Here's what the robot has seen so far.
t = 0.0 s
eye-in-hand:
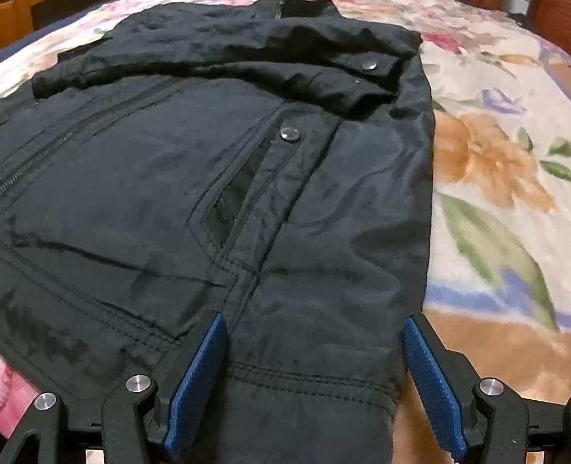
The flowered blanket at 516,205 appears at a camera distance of 22.2 cm.
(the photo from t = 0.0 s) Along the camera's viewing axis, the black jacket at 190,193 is 17.4 cm out.
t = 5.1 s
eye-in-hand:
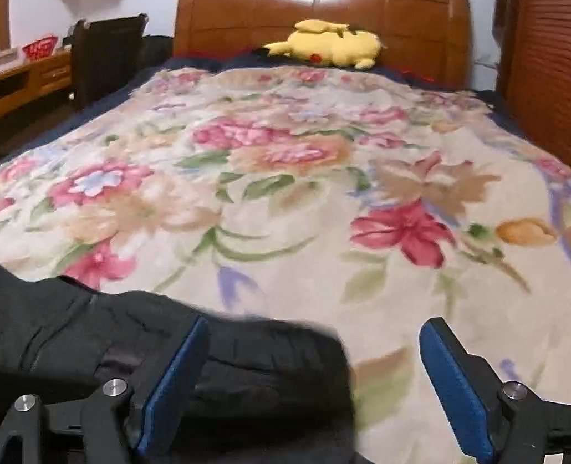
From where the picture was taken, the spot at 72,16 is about 157.8 cm away.
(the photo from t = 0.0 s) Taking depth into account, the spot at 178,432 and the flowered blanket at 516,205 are 26.7 cm apart.
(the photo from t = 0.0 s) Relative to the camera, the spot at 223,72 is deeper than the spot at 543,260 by 13.3 cm.
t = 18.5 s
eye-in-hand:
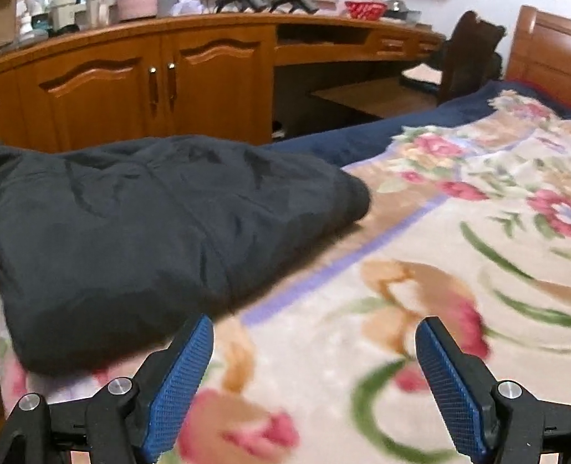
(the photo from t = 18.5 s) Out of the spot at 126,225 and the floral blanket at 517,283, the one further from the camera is the floral blanket at 517,283.
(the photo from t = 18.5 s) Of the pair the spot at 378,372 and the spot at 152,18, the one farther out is the spot at 152,18.
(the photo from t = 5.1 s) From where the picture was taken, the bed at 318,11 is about 135.0 cm away.
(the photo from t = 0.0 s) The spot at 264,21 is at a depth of 32.6 cm.
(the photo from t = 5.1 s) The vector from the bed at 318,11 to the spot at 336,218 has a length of 135.3 cm.
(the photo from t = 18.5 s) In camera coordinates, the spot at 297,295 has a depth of 31.5 cm.
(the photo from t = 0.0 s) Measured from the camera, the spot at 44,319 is 12.4 cm away.
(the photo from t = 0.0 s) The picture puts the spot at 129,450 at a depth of 5.3 cm.
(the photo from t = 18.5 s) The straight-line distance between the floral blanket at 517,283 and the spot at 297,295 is 25.2 cm.
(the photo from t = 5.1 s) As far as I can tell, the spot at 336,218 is 44.8 cm from the camera.
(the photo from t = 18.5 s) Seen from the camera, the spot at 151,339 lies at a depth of 24.3 cm.
